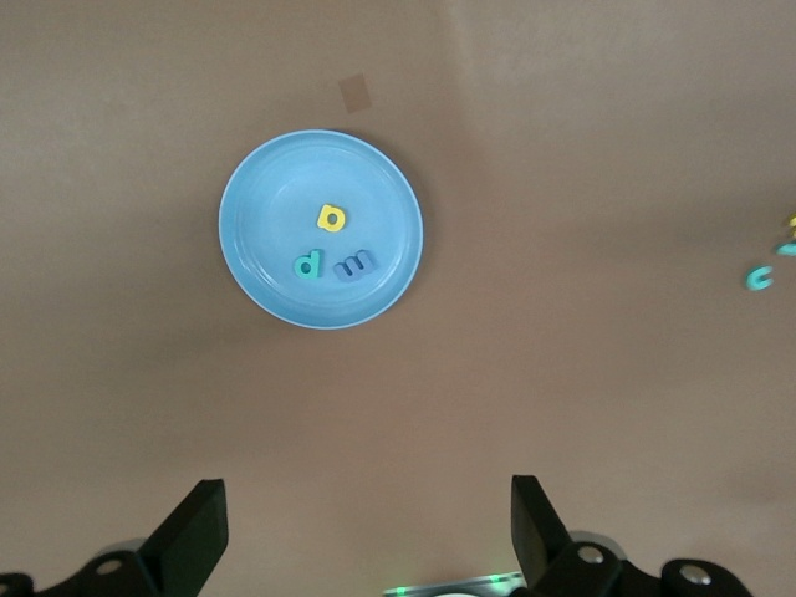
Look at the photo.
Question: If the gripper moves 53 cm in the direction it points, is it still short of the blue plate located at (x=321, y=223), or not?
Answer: nope

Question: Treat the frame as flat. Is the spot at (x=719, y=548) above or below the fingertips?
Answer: The spot at (x=719, y=548) appears below the fingertips in the frame.

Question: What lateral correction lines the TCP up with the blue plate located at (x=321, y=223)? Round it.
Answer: Maybe 7 cm to the left.

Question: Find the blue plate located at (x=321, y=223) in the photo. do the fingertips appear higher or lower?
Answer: The fingertips are lower in the photo.

